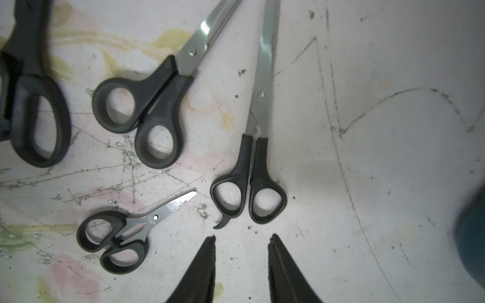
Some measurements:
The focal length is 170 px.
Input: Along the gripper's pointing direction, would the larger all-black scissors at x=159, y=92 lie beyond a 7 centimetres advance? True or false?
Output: False
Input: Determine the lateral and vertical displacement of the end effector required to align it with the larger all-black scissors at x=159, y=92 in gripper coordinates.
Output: It's 5 centimetres to the left and 7 centimetres up in the gripper's frame.
